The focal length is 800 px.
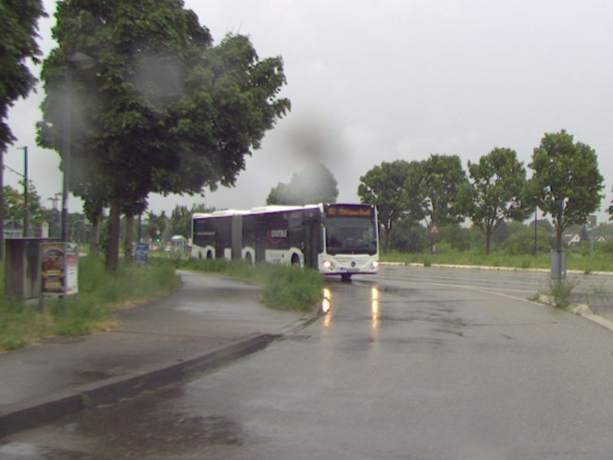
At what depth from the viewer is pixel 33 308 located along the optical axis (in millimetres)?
14797

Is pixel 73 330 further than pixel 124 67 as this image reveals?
No

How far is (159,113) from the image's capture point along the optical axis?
64.5 ft

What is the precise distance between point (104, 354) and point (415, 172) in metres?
70.0

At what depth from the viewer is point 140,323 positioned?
12741 millimetres

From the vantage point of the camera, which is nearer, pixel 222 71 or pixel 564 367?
pixel 564 367

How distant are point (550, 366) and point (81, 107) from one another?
46.4 ft

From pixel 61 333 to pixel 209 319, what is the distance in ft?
12.3

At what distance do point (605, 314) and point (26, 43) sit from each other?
1130 centimetres

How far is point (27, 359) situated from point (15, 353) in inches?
22.5

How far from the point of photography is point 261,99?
70.1 ft

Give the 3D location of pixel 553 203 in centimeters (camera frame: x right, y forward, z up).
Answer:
(1852, 5947, 189)

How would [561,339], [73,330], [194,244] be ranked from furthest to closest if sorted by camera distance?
1. [194,244]
2. [561,339]
3. [73,330]

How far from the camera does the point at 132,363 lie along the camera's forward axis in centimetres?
879

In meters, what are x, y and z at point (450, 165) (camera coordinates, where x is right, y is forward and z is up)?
(13.76, 76.11, 5.90)

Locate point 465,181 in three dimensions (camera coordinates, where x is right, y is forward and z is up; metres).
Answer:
(14.37, 71.90, 4.28)

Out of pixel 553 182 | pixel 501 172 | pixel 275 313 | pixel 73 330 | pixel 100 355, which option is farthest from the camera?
pixel 501 172

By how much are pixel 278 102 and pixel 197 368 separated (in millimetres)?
13755

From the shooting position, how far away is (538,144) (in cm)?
6094

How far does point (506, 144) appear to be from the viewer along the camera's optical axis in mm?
69614

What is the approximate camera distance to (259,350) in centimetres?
1110

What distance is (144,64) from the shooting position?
1984 centimetres

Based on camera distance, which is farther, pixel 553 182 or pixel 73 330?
pixel 553 182
